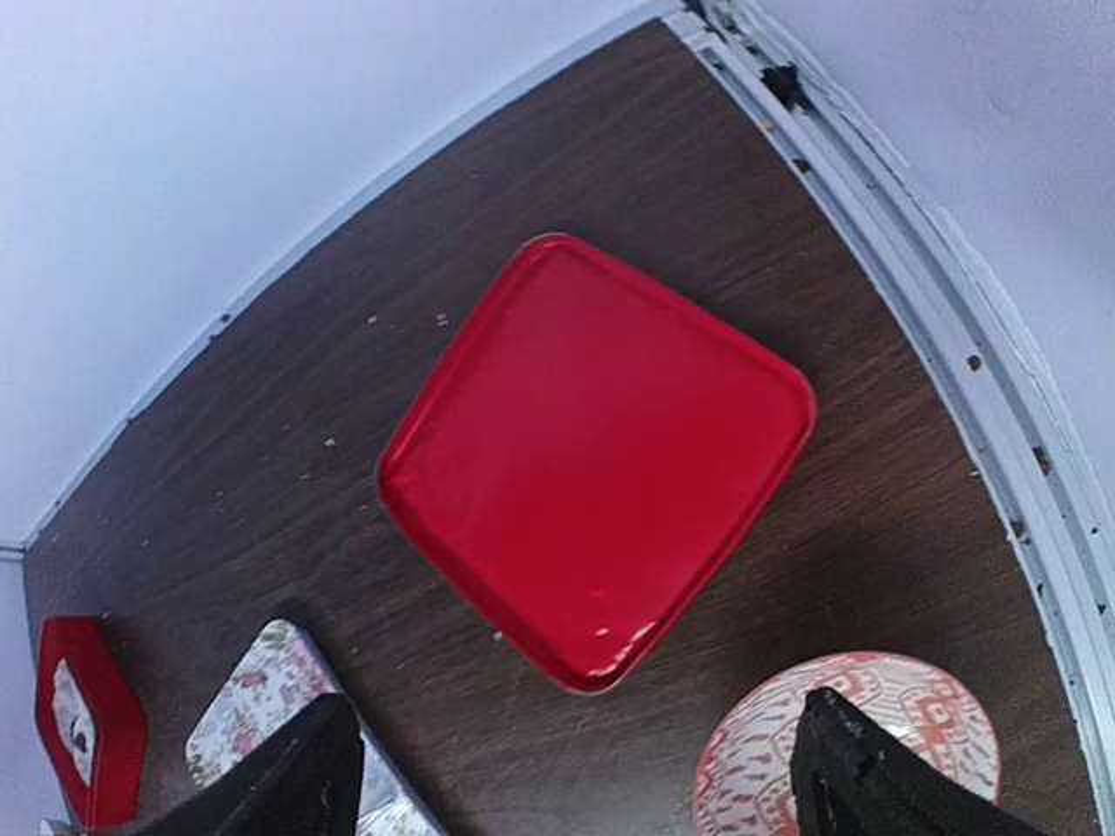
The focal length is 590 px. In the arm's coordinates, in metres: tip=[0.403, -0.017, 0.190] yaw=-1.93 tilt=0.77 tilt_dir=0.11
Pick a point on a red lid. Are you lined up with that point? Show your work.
Red lid: at (598, 436)
Going straight down, the gripper lands at: (733, 625)
Error right in the image: about -0.062 m
Error up in the image: about 0.094 m
Image right, in the arm's axes = (cos(yaw), sin(yaw)) = (cos(-1.93), sin(-1.93)) = (-0.352, -0.936)
Image up, in the arm's axes = (-sin(yaw), cos(yaw)) = (0.936, -0.352)
Move = error right * image right + error up * image up = -0.062 * (-0.352, -0.936) + 0.094 * (0.936, -0.352) = (0.110, 0.025) m
New position = tip + move = (0.403, -0.017) + (0.110, 0.025) = (0.513, 0.008) m
Length of the move = sqrt(0.110^2 + 0.025^2) = 0.113 m
Lined up (within 0.02 m)? 0.113 >= 0.02, so no
